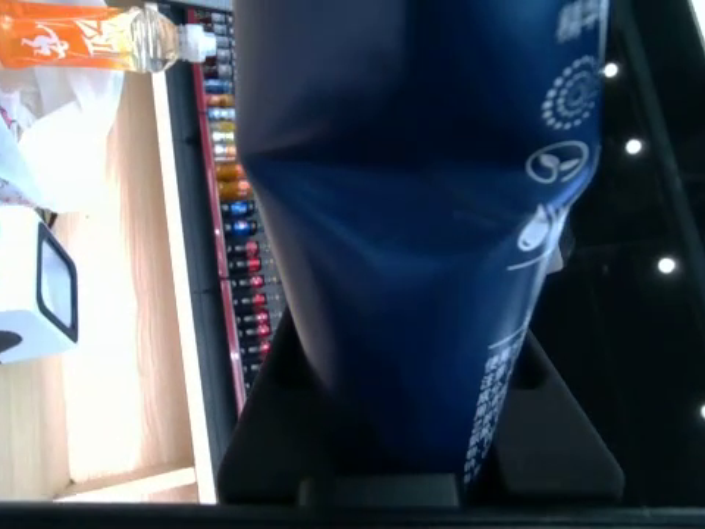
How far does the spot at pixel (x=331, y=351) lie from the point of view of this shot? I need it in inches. 2.5
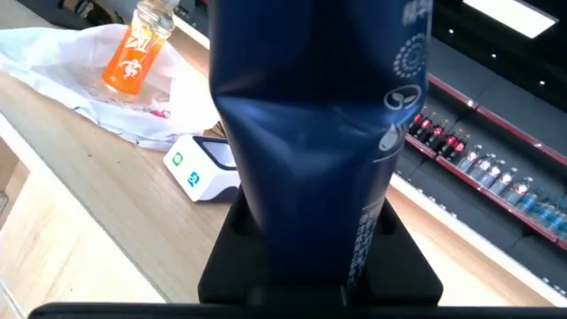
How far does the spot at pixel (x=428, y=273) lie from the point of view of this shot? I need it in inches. 2.7
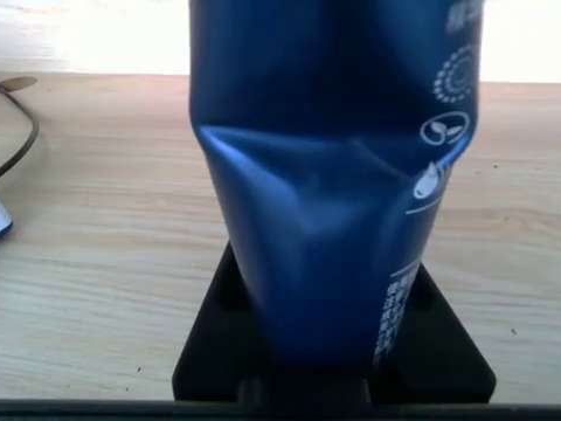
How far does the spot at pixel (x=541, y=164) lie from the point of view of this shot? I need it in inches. 10.7
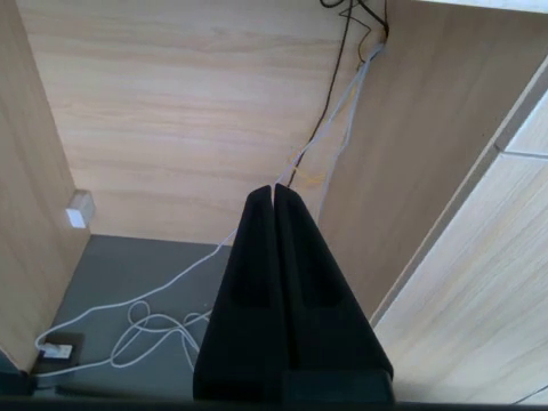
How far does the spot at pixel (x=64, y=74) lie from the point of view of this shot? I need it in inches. 33.4
